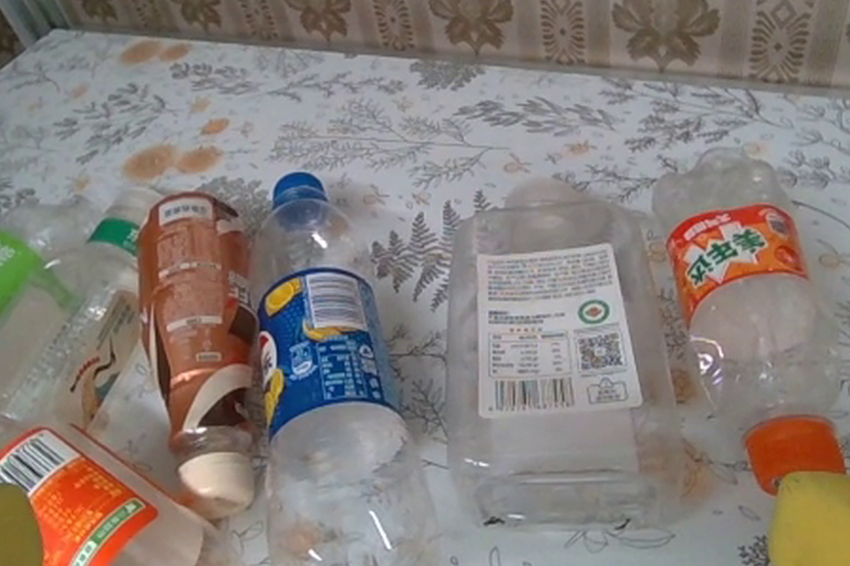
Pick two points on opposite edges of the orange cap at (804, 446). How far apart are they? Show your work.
True size ~ 2.9 cm
Opposite edges: (752, 462), (836, 437)
Size in the image = sqrt((836 - 752)**2 + (462 - 437)**2) = 88 px
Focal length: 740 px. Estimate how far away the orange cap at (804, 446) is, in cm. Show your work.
Distance from the camera = focal length * true size / size in the image = 740 * 2.9 / 88 = 24.4 cm
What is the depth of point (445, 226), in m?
0.43
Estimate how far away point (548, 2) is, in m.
0.52
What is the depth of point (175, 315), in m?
0.35
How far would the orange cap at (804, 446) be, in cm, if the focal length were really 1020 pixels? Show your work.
Distance from the camera = focal length * true size / size in the image = 1020 * 2.9 / 88 = 33.6 cm
